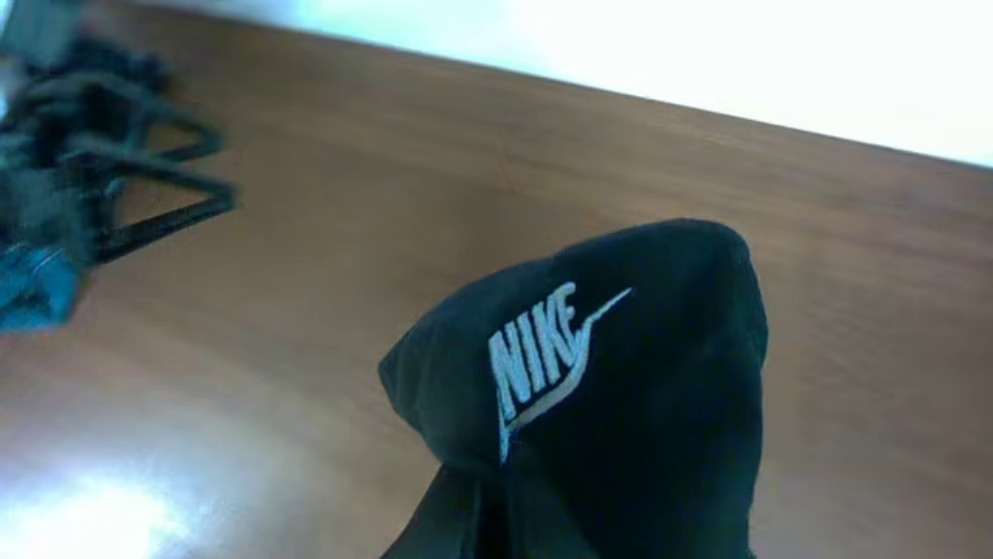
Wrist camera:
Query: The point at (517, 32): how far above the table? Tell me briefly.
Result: Its height is 6.0 cm.
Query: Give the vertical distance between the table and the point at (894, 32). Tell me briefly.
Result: Its height is 13.0 cm.
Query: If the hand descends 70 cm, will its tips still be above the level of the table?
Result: no
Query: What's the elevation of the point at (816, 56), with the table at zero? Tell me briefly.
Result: Its height is 9.6 cm.
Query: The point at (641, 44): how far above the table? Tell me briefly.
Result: Its height is 7.4 cm.
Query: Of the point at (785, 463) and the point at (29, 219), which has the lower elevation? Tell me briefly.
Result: It's the point at (785, 463).
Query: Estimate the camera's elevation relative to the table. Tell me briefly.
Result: The camera is at 47.5 cm.
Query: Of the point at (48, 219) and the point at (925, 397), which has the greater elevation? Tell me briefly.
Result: It's the point at (48, 219).
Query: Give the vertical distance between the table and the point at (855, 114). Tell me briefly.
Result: Its height is 3.6 cm.
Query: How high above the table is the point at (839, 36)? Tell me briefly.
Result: It's 11.9 cm up.
